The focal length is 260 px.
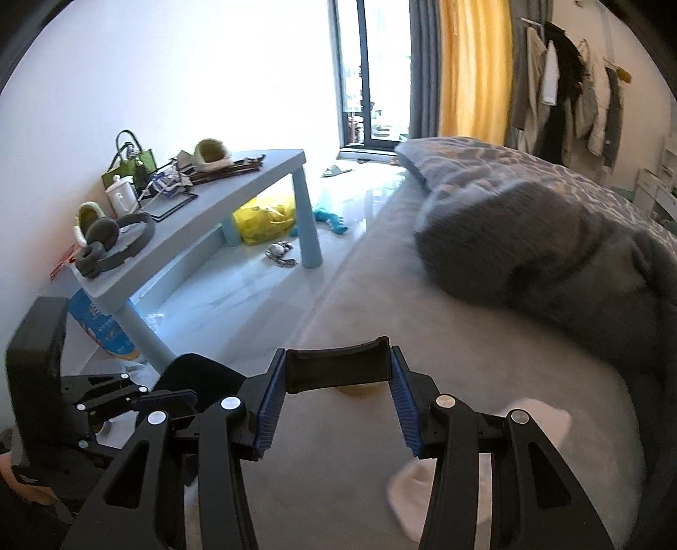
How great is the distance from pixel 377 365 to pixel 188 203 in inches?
23.53

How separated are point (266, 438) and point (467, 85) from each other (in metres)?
1.829

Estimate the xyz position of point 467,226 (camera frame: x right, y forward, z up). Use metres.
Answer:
(0.119, 0.215, 0.055)

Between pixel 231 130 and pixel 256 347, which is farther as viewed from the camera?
pixel 231 130

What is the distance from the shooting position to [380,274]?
31.6cm

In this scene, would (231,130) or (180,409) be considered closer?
(180,409)

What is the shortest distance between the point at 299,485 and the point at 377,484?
56 millimetres

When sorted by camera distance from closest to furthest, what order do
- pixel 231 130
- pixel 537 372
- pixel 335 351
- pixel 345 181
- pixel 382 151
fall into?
1. pixel 335 351
2. pixel 537 372
3. pixel 231 130
4. pixel 345 181
5. pixel 382 151

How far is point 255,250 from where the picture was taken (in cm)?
114.9

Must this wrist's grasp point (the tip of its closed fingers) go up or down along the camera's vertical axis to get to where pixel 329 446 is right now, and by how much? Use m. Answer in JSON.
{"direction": "down", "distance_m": 0.083}

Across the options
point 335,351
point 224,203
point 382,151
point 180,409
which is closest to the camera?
point 335,351

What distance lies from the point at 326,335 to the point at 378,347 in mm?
144

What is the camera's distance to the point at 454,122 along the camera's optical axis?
1.323 m

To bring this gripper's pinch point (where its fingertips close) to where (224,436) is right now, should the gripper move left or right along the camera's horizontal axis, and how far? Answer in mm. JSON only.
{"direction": "left", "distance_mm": 34}

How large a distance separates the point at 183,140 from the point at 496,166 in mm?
1112

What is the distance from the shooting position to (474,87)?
1.067m

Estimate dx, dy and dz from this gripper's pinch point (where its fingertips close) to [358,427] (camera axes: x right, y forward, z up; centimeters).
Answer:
(1.5, 5.0, -7.3)

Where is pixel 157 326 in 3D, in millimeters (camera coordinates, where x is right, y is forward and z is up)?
(-718, 841, -160)

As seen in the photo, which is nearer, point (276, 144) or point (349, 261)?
point (349, 261)

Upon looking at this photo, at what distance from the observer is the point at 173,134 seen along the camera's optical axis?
0.743 meters

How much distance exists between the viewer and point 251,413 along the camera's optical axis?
74mm

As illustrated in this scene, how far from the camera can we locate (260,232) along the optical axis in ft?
3.810

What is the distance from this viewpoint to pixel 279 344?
2.537 ft

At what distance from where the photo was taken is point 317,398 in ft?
0.661

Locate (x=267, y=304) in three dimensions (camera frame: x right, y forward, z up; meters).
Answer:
(-0.250, 0.898, -0.066)

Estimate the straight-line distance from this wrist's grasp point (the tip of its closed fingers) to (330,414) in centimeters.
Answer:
8.9

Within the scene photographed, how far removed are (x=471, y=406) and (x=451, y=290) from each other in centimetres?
13.4
